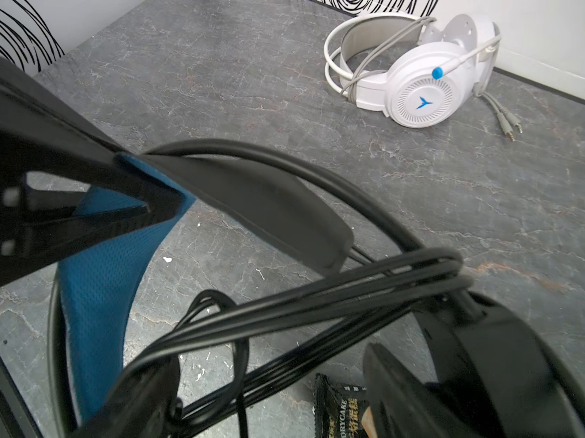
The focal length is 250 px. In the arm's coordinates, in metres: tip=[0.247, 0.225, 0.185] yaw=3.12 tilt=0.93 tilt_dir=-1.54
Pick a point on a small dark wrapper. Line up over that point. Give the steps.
Small dark wrapper: at (340, 399)
Spot straight below the gripper: (270, 356)
Gap right in the image: about 0.054 m
Gap up in the image: about -0.036 m
Image right, in the arm's axes = (cos(yaw), sin(yaw)) = (cos(3.12), sin(3.12)) = (-1.000, 0.022)
Image up, in the arm's axes = (-sin(yaw), cos(yaw)) = (-0.022, -1.000)
Move = gap right * image right + gap up * image up = 0.054 * (-1.000, 0.022) + (-0.036) * (-0.022, -1.000) = (-0.053, 0.037) m
Goal = tip + move = (0.247, 0.225) + (-0.053, 0.037) = (0.194, 0.262) m
Distance to move = sqrt((-0.053)^2 + 0.037^2) = 0.065 m
Lined up already (within 0.02 m)? 0.065 >= 0.02, so no
